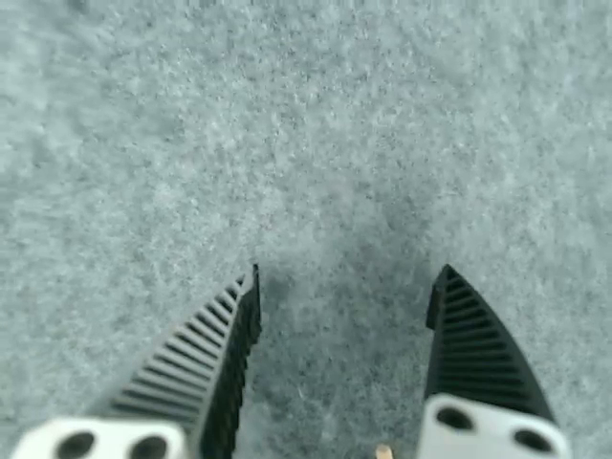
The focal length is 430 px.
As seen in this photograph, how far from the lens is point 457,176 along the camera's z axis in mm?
156

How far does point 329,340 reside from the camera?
146 mm

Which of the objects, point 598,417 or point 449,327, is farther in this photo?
point 598,417

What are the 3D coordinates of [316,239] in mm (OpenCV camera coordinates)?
(4, 3, 143)

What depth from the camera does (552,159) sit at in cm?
16.8

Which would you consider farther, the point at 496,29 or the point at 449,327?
the point at 496,29

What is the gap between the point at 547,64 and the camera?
0.546 feet

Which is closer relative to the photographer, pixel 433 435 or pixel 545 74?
pixel 433 435

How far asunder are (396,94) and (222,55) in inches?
2.34

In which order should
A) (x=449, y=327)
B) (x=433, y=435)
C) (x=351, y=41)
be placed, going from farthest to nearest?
(x=351, y=41), (x=449, y=327), (x=433, y=435)

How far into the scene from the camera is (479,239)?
0.160 metres

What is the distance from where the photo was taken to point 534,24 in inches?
6.46

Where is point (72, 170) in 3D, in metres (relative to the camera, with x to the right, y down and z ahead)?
(-0.066, -0.017, 0.122)

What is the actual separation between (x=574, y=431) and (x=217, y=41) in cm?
20.2

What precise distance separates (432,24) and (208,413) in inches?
5.59

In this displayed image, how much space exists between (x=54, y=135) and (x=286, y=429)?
114 mm

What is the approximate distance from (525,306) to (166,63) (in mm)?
154

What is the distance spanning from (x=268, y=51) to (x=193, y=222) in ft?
0.193

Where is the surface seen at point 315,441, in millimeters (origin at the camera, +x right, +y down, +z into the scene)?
(3, 71, 146)

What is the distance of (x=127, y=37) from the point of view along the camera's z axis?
0.411 feet

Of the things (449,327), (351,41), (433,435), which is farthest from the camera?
(351,41)

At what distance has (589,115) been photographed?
0.173 m

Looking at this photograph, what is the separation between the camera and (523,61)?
0.535 feet
